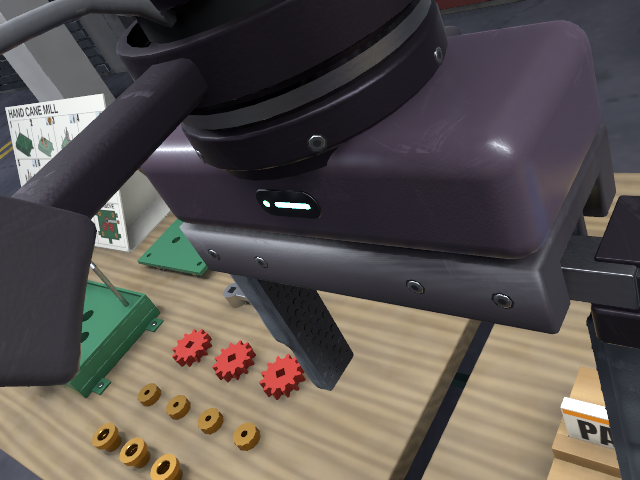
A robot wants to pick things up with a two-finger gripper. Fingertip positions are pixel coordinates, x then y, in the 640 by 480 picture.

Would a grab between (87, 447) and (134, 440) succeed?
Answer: Yes

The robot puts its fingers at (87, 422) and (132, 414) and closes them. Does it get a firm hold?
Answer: No

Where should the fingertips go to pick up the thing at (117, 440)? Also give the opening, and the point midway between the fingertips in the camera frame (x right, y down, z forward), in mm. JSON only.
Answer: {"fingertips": [[95, 459], [127, 424]], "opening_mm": 56, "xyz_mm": [-272, 264, 778]}

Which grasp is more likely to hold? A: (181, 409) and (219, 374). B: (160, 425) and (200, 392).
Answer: B

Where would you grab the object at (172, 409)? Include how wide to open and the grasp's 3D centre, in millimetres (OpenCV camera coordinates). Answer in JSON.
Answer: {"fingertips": [[164, 423], [195, 394]], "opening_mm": 52, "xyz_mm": [-182, 220, 776]}

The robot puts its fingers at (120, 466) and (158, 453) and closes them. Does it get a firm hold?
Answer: Yes

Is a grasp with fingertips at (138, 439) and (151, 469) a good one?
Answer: Yes

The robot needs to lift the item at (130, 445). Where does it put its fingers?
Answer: [[123, 476], [156, 439]]

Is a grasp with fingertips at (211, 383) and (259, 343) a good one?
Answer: Yes

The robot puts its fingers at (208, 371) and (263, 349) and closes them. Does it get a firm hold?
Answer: Yes

